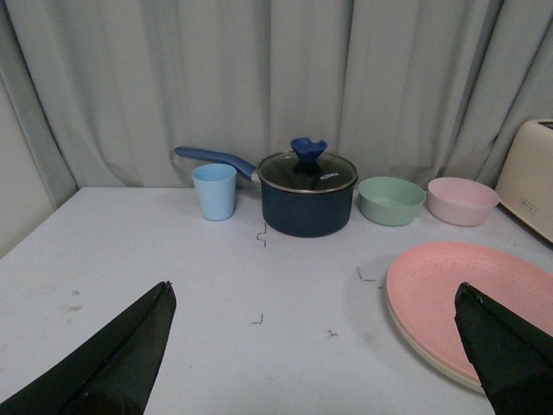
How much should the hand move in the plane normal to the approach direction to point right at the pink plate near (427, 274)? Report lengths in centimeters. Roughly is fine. You'd move 20 cm to the right and 25 cm down.
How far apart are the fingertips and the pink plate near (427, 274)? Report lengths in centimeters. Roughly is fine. It measures 43 cm.
